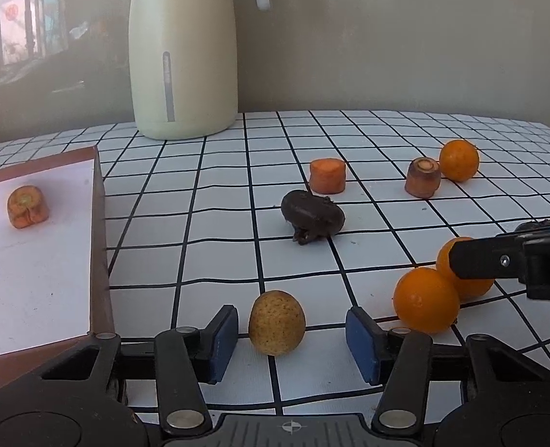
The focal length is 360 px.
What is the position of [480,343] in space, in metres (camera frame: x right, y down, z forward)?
(0.057, 0.033, 0.085)

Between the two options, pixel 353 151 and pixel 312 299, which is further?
pixel 353 151

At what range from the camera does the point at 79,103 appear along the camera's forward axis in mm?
491

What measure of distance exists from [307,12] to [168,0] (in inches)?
8.72

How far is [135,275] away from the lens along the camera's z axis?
0.671 ft

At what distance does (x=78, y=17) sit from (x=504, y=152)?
629mm

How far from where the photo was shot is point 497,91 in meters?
0.535

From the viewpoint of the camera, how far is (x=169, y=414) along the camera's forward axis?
0.204 ft

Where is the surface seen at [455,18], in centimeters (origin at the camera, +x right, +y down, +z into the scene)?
(28.8, -33.6, 46.9)

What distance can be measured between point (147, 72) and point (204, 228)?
0.224 metres

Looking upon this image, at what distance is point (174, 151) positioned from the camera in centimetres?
37.6

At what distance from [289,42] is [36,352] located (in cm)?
50.0

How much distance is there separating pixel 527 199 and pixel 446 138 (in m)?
0.165

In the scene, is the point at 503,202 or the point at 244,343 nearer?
the point at 244,343

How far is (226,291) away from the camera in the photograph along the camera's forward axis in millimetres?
194

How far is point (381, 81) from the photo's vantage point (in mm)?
521

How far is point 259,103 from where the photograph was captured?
1.718 ft

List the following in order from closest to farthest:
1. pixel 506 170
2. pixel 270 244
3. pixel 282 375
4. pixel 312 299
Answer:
pixel 282 375 < pixel 312 299 < pixel 270 244 < pixel 506 170

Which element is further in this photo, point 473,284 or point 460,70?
point 460,70

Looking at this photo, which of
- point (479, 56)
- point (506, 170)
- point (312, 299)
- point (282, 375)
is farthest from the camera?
point (479, 56)

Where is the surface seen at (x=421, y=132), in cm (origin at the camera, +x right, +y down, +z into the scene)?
(19.0, -11.9, 43.6)

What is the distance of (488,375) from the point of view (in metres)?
0.068
